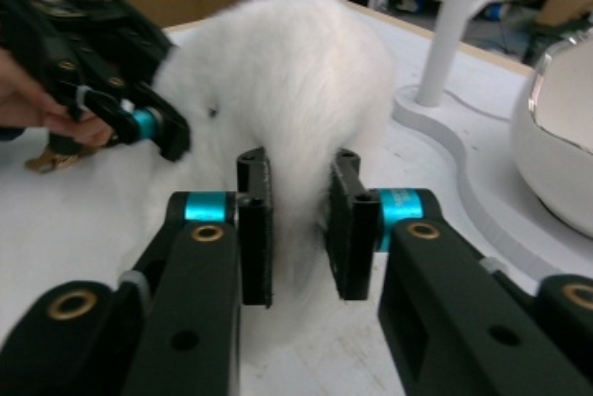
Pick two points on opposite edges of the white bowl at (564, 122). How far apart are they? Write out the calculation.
Real span ≈ 9.5 cm
Endpoints: (564, 42), (564, 220)
Span in the image = 220 − 42 = 178 px
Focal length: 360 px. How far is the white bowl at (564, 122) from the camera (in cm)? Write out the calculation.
Depth = focal length × real span / span in the image = 360 × 9.5 / 178 = 19.2 cm
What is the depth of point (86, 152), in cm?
29.6
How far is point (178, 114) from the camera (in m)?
0.18
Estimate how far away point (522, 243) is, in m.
0.20
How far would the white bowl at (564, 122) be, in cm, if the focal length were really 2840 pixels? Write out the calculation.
Depth = focal length × real span / span in the image = 2840 × 9.5 / 178 = 151.6 cm
